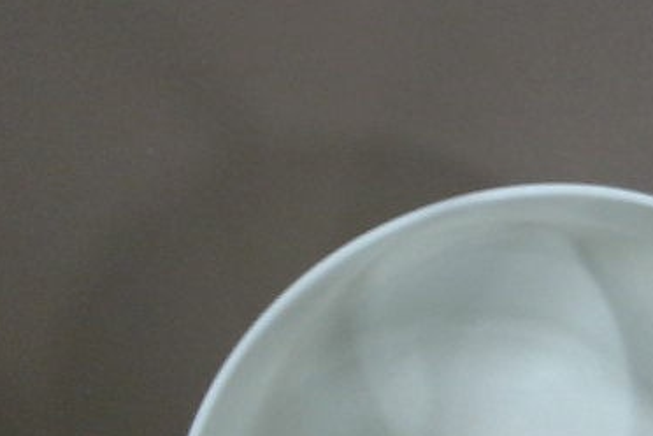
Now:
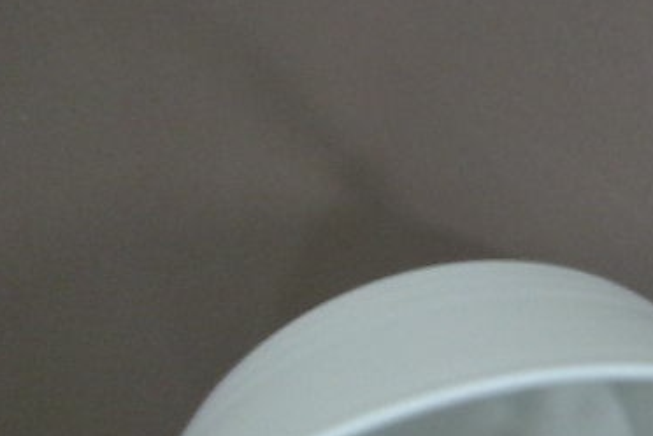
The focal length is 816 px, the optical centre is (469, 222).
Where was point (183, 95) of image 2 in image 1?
[292, 108]
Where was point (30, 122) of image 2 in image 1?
[154, 130]
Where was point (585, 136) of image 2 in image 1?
[649, 149]
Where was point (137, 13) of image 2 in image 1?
[253, 33]
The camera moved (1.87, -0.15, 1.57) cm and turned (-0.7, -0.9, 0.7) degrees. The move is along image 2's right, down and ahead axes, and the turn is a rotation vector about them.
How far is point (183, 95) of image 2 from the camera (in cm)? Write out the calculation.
Same point in image 1: (292, 108)
Lens distortion: small
Without the rotation = (292, 108) rotated by (0.7, 0.9, -0.7) degrees = (304, 100)
Shift in x = 304 - 183 = 121 px
Pixels from centre = 304 - 469 = -165 px
Depth = (focal length * move right - pixels from centre * move ahead) / shift = (816 * 1.87 - (-165) * 1.57) / 121 = (1525.92 - (-259.05)) / 121 = 1784.97 / 121 = 14.8 cm
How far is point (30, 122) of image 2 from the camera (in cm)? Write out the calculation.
Same point in image 1: (154, 130)
Lens distortion: small
Without the rotation = (154, 130) rotated by (0.7, 0.9, -0.7) degrees = (167, 124)
Shift in x = 167 - 30 = 137 px
Pixels from centre = 167 - 469 = -302 px
Depth = (focal length * move right - pixels from centre * move ahead) / shift = (816 * 1.87 - (-302) * 1.57) / 137 = (1525.92 - (-474.14)) / 137 = 2000.06 / 137 = 14.6 cm
